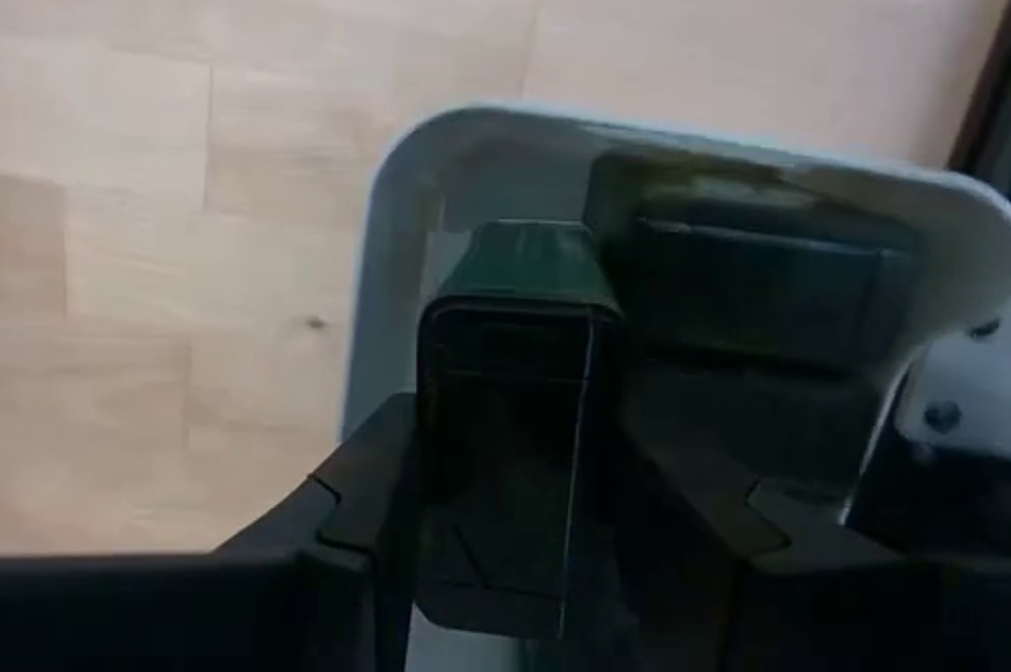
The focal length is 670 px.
(1) Give your best guess for how wide the black box at pixel <505, 396> is. Answer in centimetres. Round it. Just the number.
Solution: 2
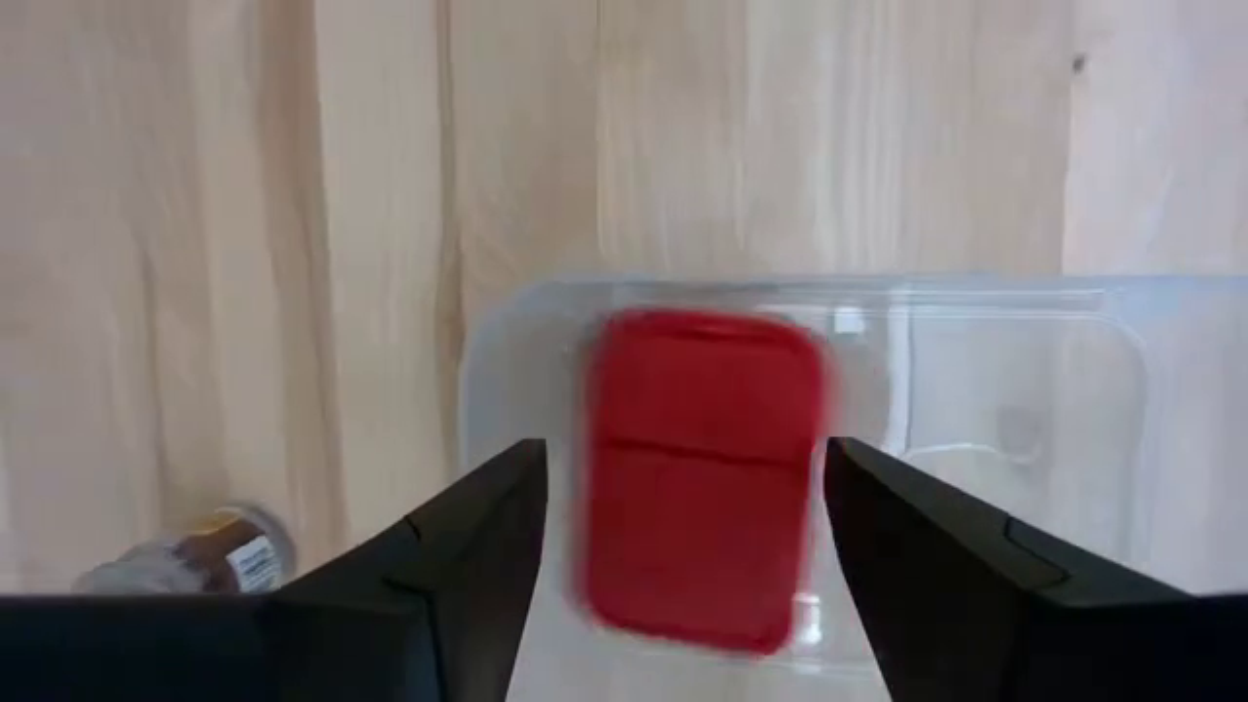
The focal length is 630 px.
(2) Give your best guess for how wide the red spice box at pixel <704, 478> is. Answer in centimetres. Round it. Just the number.
Solution: 4
